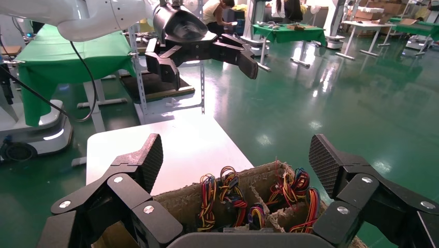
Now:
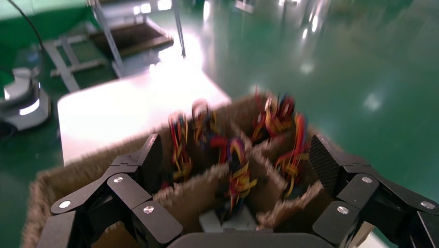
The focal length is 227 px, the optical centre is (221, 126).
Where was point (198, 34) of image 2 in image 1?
[216, 83]
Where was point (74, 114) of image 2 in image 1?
[101, 151]
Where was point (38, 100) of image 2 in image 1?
[62, 129]
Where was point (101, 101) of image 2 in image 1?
[127, 142]
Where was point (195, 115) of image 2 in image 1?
[223, 177]
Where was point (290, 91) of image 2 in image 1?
[299, 149]
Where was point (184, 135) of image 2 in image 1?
[212, 195]
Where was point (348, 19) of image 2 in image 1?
[356, 86]
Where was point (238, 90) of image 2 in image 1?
[247, 142]
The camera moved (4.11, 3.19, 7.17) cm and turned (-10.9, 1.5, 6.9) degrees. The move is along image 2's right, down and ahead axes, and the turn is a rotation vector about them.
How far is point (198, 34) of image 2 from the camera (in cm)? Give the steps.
In image 1: (216, 83)
Lens distortion: small
With the camera's turn undone = (216, 83) rotated by (10.9, -1.5, -6.9) degrees = (201, 37)
Shift in x = 201 - 198 = 3 px, too small to triangulate
Depth by eye: about 291.2 cm
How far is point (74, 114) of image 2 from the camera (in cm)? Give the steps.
In image 1: (101, 151)
Lens distortion: small
With the camera's turn undone = (101, 151) rotated by (10.9, -1.5, -6.9) degrees = (96, 123)
Shift in x = 96 - 74 = 22 px
Pixels from centre = 96 - 221 = -125 px
Depth = (focal length * move right - pixels from centre * move ahead) / shift = (227 * 4.11 - (-125) * 7.17) / 22 = (932.97 - (-896.25)) / 22 = 1829.22 / 22 = 83.1 cm
